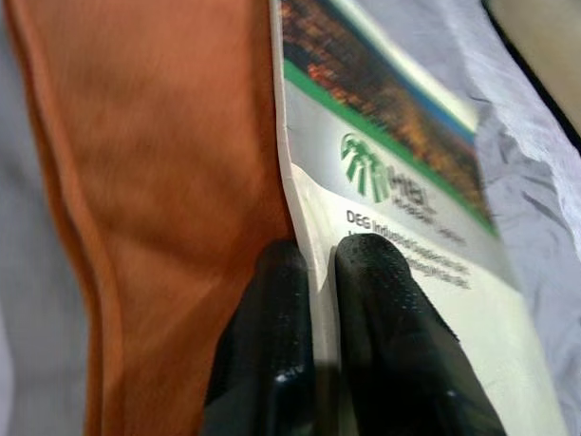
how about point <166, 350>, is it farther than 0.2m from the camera No.
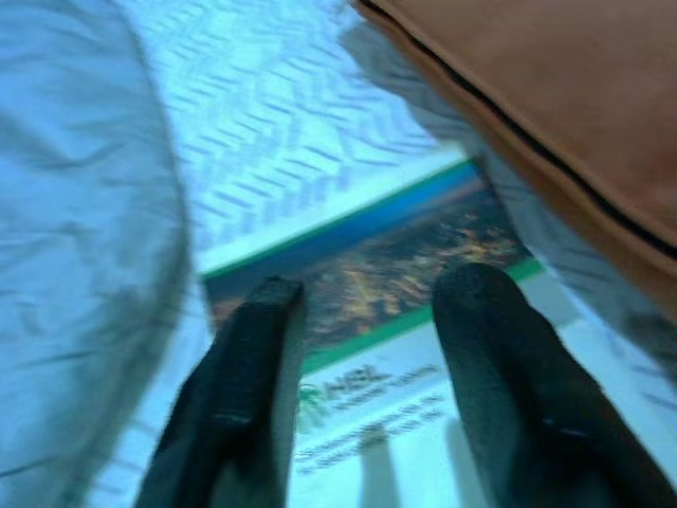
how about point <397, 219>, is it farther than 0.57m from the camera No.
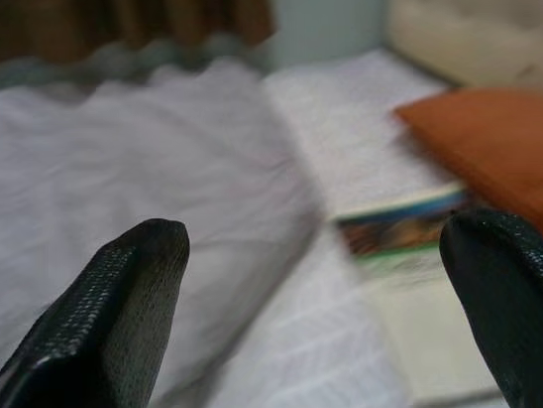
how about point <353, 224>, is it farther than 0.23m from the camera Yes.
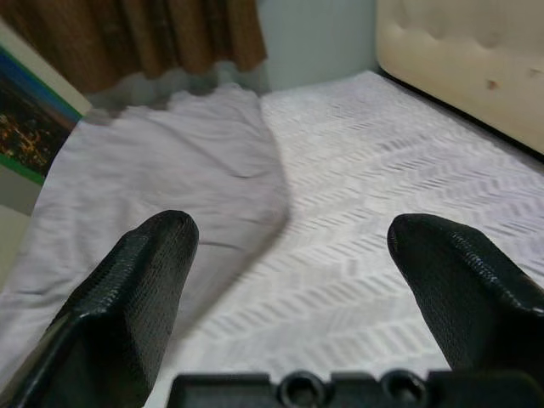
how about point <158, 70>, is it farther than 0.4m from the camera Yes.
